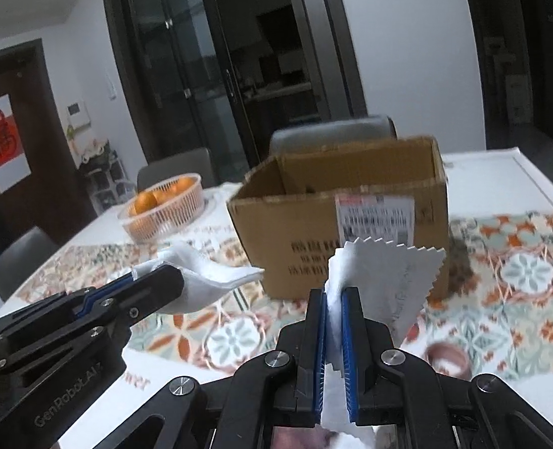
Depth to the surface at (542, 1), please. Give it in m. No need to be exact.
1.4
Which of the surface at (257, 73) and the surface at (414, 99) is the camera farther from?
surface at (257, 73)
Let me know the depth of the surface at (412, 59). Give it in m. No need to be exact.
1.2
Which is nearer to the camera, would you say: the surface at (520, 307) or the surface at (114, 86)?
surface at (520, 307)
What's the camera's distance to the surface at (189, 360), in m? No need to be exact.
0.4
